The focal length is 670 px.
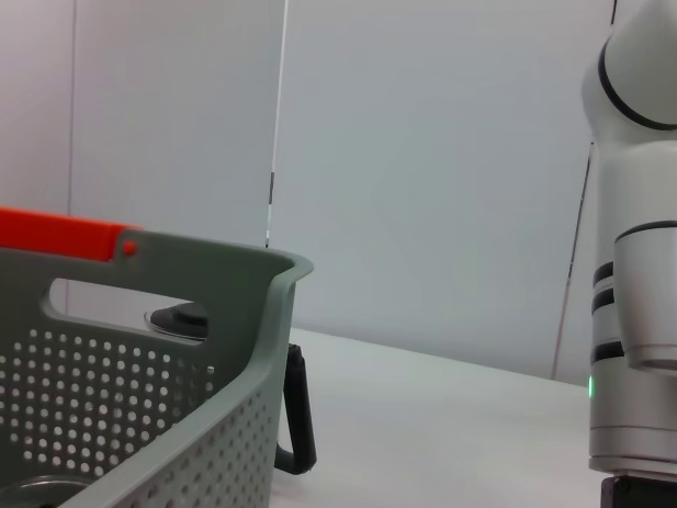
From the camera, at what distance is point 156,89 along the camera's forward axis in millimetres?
898

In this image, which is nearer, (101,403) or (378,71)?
(101,403)

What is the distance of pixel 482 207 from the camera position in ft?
2.65

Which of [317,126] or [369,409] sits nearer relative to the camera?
[369,409]

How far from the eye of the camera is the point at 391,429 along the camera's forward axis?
60.2 centimetres

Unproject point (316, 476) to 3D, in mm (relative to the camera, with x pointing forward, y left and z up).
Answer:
(506, 17, -168)

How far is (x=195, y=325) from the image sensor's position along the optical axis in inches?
18.28

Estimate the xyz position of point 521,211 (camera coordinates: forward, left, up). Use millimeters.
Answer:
(796, -216, 51)

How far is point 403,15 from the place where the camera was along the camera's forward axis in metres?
0.80

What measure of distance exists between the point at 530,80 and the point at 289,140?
0.30 meters

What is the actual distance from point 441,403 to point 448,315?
7.22 inches

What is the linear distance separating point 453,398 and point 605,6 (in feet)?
1.50

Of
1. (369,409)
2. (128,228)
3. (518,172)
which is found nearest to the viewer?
(128,228)

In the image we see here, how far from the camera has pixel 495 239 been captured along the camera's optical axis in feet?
2.65

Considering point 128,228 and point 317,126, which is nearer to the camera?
point 128,228

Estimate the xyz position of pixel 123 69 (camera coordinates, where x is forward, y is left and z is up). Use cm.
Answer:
(90.6, 29.0, 24.9)

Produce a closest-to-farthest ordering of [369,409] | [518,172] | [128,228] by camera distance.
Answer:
[128,228]
[369,409]
[518,172]

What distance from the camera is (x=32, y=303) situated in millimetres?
406

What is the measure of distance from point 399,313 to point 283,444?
1.211ft

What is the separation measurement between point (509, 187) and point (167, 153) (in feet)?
1.48

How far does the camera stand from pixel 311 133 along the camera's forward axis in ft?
2.79

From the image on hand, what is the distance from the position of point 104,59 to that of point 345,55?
1.102 feet

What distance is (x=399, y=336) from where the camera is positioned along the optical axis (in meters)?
0.86
